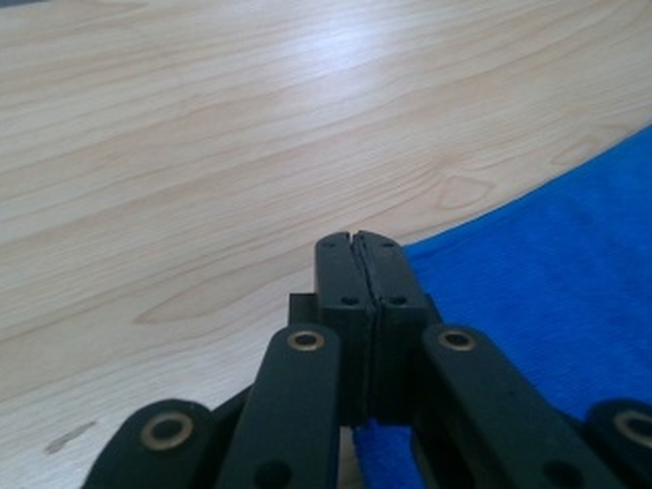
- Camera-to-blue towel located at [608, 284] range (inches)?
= 7.1
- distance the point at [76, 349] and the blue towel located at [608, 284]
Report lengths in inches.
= 7.8
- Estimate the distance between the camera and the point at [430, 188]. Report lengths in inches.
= 7.6
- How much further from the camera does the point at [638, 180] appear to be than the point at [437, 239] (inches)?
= 1.4
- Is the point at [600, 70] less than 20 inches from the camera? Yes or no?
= yes
